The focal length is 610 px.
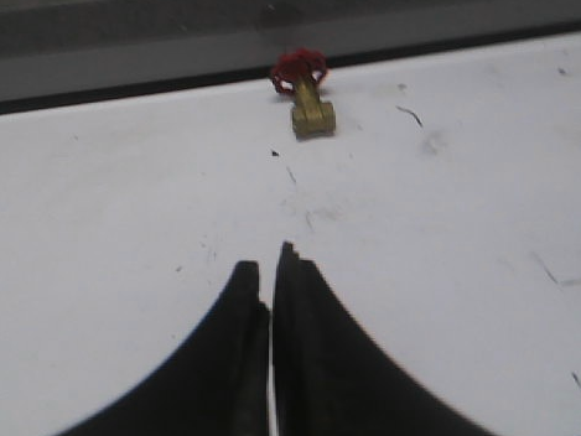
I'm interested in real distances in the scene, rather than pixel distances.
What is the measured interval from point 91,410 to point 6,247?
15.1 cm

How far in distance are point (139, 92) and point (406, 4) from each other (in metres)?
0.261

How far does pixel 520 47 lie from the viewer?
1.923ft

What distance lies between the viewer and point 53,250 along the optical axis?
1.379ft

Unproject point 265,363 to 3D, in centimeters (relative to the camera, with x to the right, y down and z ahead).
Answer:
(-0.4, 2.3, 9.7)

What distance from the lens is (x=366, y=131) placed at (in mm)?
506

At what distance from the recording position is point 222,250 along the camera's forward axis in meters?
0.417

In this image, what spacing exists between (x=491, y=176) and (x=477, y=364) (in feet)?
0.540

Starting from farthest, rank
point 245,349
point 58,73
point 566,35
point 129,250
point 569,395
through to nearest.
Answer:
1. point 566,35
2. point 58,73
3. point 129,250
4. point 569,395
5. point 245,349

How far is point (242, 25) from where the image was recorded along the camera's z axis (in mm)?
532

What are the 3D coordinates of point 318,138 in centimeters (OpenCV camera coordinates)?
(2.4, -6.6, 50.2)

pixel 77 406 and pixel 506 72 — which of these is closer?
pixel 77 406

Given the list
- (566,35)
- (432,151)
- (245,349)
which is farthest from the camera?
(566,35)

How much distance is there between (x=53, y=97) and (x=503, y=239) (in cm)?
40.6

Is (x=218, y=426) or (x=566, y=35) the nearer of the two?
(x=218, y=426)

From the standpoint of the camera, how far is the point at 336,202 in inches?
17.56

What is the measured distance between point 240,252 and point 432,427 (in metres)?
0.349

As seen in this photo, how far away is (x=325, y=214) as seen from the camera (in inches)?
17.26

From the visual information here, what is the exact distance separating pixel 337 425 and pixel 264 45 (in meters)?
0.517

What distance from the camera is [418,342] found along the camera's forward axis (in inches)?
14.16

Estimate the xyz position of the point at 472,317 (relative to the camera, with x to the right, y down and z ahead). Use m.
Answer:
(0.108, 0.058, 0.371)

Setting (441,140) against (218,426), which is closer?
(218,426)

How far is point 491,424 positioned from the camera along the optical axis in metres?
0.324
